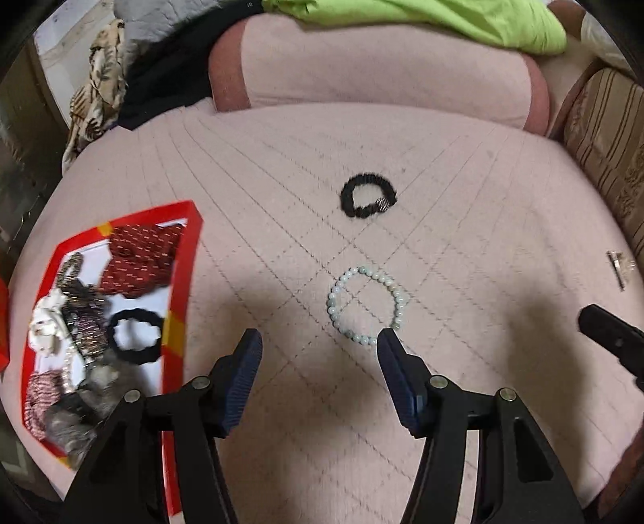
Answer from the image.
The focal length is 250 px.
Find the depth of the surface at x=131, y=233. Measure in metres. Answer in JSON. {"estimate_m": 0.187}
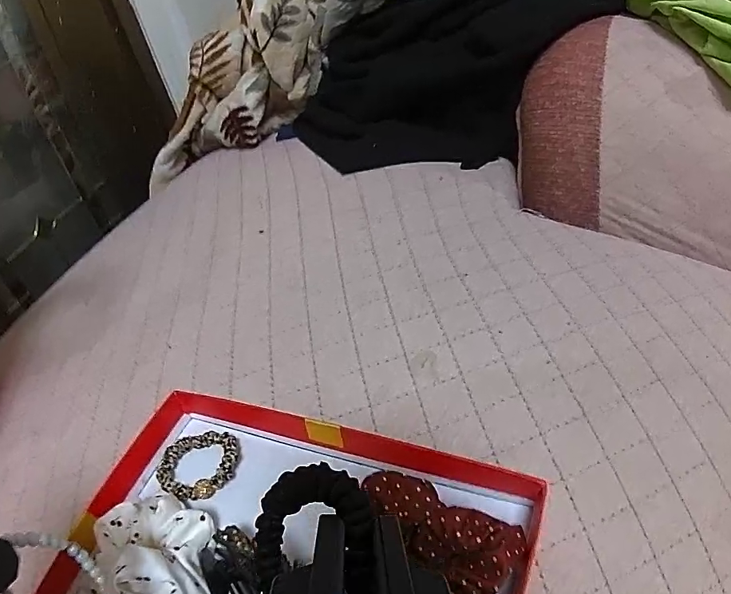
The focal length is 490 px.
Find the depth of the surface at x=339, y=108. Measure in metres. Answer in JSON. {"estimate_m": 0.651}
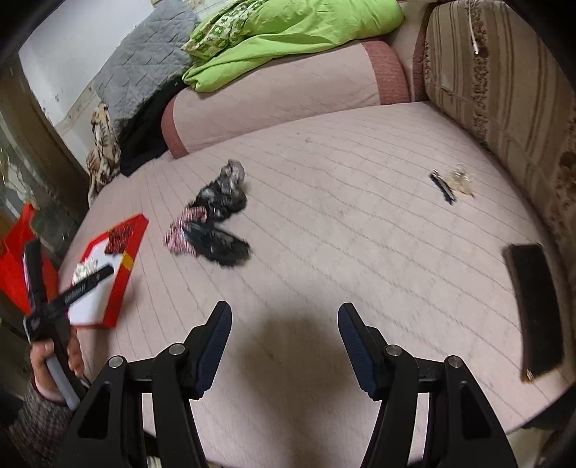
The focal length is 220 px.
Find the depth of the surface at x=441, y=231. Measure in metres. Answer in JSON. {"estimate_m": 0.217}
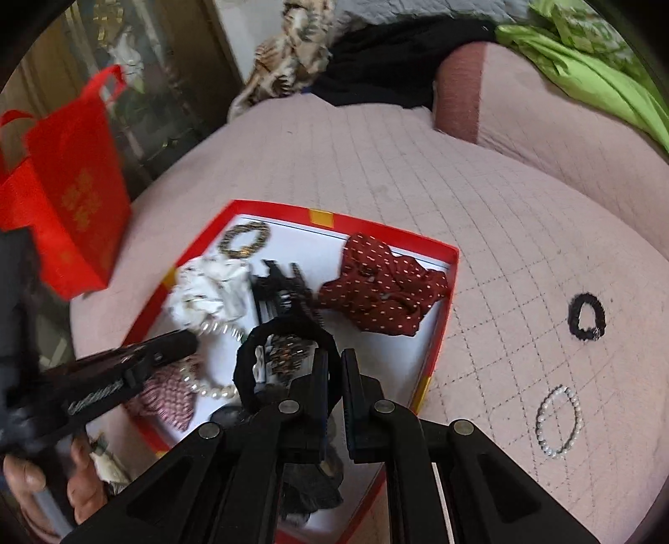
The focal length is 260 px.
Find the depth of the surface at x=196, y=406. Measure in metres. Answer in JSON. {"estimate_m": 0.182}
